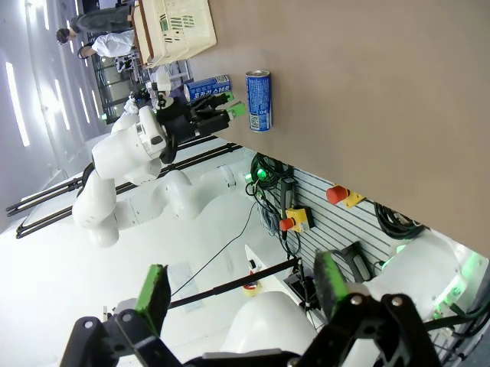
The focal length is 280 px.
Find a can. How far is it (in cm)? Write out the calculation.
Pixel: (259, 92)
Edges: (248, 101), (271, 100)
Apparent span = sqrt((271 - 248)^2 + (101 - 100)^2) = 23 px
Physical span ≈ 5.1 cm
Depth = focal length * physical span / apparent span = 280 * 5.1 / 23 = 62.1 cm
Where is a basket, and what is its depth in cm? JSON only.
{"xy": [174, 30], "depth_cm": 68.8}
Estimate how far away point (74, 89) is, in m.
5.058
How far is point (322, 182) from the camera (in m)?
0.775
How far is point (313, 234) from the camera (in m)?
0.921
